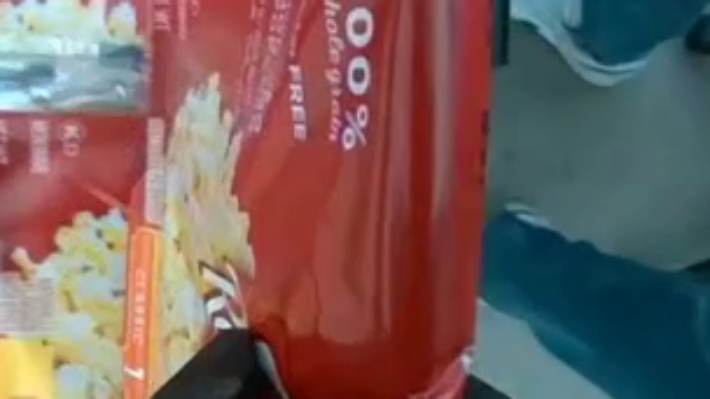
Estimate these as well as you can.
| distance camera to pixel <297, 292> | 9 centimetres |
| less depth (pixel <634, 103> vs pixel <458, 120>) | Pixel <458, 120> |
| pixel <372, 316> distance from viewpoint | 8 centimetres |
